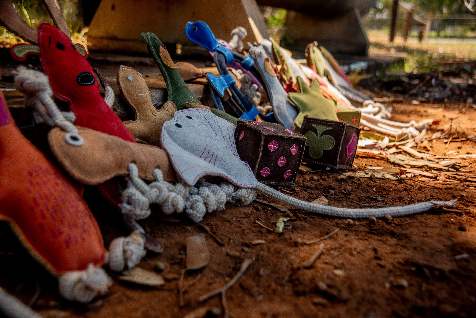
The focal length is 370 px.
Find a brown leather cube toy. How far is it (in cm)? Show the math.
Position in the image: (270, 151)
Edges: (236, 125), (296, 172)
Size in the image = √((296 - 236)² + (172 - 125)²) = 76 px
Actual size ≈ 12.1 cm
Distance = focal length × actual size / size in the image = 370 × 12.1 / 76 = 58.9 cm
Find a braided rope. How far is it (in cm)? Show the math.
Position in the image: (349, 210)
Edges: (256, 189), (453, 205)
Size in the image = √((453 - 256)² + (205 - 189)²) = 198 px
Actual size ≈ 28.5 cm
Distance = focal length × actual size / size in the image = 370 × 28.5 / 198 = 53.3 cm
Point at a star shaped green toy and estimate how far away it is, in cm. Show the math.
Position in the image: (312, 102)
Edges: (290, 92), (338, 120)
Size in the image = √((338 - 290)² + (120 - 92)²) = 56 px
Actual size ≈ 11.8 cm
Distance = focal length × actual size / size in the image = 370 × 11.8 / 56 = 78.0 cm
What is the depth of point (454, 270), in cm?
42.6
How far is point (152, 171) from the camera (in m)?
0.464
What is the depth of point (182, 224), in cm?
49.0
